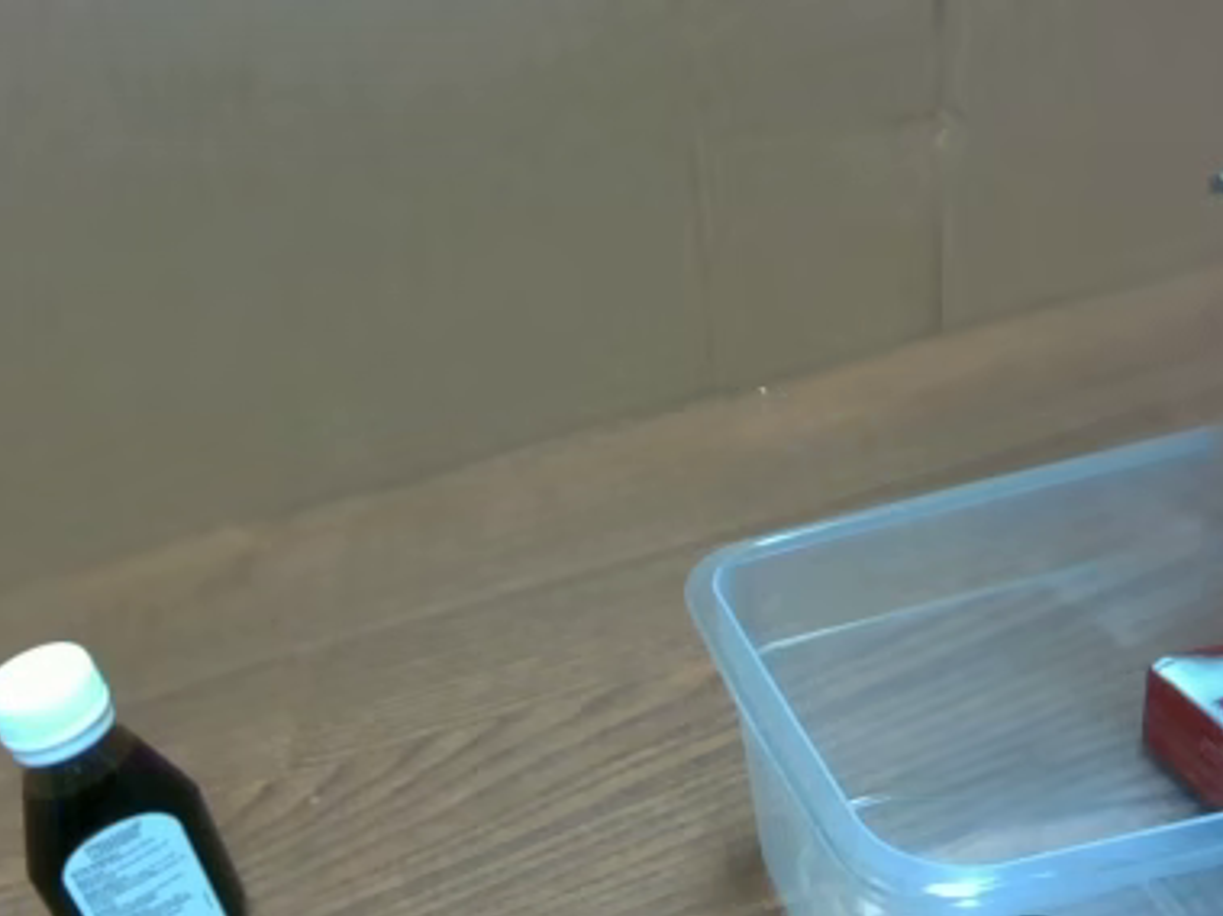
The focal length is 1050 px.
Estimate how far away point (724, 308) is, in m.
0.604
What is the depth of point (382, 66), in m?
0.513
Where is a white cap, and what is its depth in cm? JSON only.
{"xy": [43, 691], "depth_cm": 27.6}
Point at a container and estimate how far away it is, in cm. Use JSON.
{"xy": [940, 630], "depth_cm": 30.9}
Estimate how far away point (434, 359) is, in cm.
58.7
